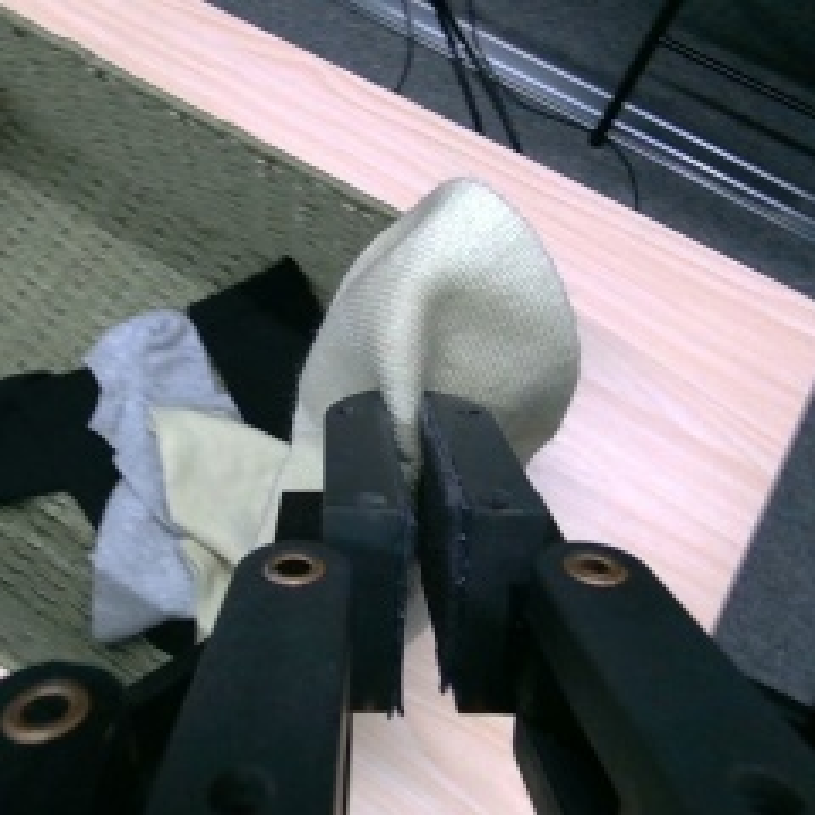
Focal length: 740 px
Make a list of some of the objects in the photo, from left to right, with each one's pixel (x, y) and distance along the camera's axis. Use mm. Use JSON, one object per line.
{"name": "black sock", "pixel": [259, 331], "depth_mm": 443}
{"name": "cream sock", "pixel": [460, 293], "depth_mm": 136}

